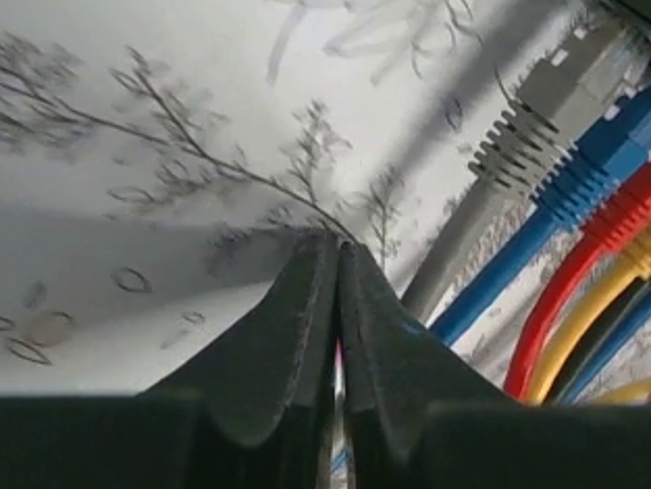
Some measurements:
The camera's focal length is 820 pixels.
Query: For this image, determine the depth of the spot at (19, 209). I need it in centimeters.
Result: 10.9 centimeters
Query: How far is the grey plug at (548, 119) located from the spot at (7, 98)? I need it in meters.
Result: 0.091 meters
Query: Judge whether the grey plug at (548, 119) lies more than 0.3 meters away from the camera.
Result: no
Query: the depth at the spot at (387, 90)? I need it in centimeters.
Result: 13.1 centimeters
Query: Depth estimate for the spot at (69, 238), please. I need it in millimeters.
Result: 117 millimeters
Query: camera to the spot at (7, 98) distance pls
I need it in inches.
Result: 3.8 inches
